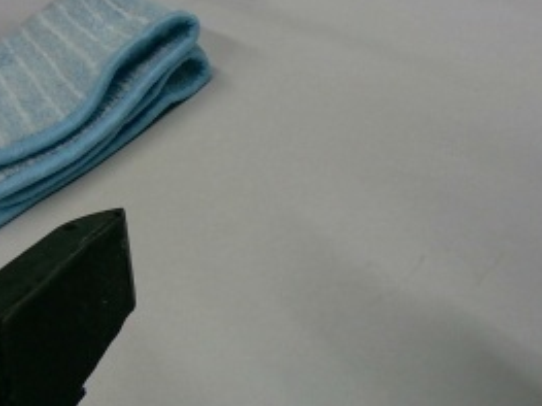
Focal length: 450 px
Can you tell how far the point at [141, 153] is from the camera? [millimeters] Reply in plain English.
From the lens, the point at [141, 153] is about 220 millimeters away.
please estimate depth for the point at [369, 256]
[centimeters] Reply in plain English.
The point at [369, 256] appears at a camera distance of 15.2 centimeters.
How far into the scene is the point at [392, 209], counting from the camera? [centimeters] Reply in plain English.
The camera is separated from the point at [392, 209] by 16.1 centimeters.
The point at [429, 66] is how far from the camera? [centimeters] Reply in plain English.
The depth of the point at [429, 66] is 20.1 centimeters.
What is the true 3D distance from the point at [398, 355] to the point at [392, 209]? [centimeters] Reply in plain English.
The 3D distance between the point at [398, 355] and the point at [392, 209] comes to 5.3 centimeters.
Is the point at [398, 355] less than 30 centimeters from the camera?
yes
